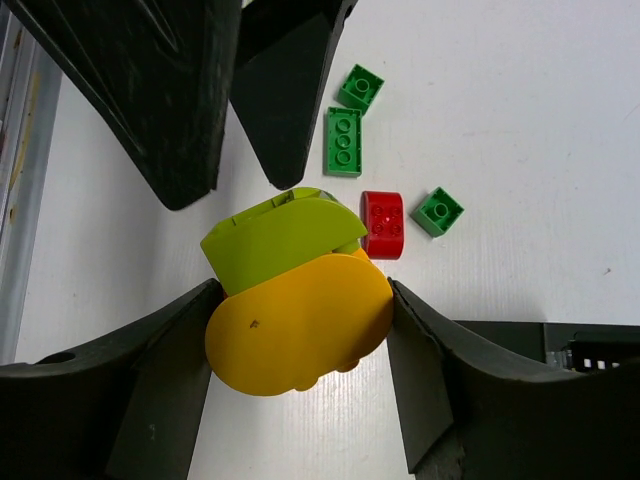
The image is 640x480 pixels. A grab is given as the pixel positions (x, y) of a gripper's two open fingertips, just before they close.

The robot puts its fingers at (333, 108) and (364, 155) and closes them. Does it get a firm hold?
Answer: No

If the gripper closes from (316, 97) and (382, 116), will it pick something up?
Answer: Yes

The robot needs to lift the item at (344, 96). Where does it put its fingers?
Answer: [[314, 115], [372, 132]]

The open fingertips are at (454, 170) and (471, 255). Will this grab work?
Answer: No

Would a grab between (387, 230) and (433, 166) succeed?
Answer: No

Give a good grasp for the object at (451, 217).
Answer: [[411, 194], [454, 234]]

